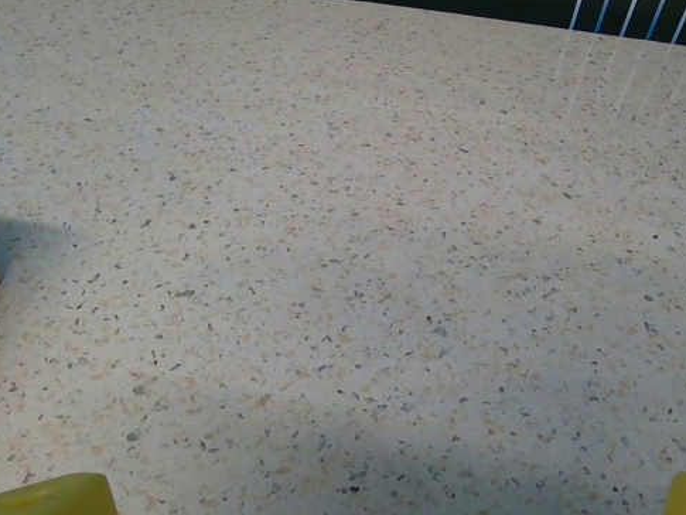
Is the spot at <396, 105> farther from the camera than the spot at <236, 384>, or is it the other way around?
Out of the spot at <396, 105> and the spot at <236, 384>, the one further from the camera is the spot at <396, 105>.
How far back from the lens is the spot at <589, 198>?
From the viewpoint of this photo, the spot at <589, 198> is 265 mm away.
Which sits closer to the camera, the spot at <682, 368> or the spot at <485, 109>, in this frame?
Of the spot at <682, 368> and the spot at <485, 109>, nearest the camera position is the spot at <682, 368>.
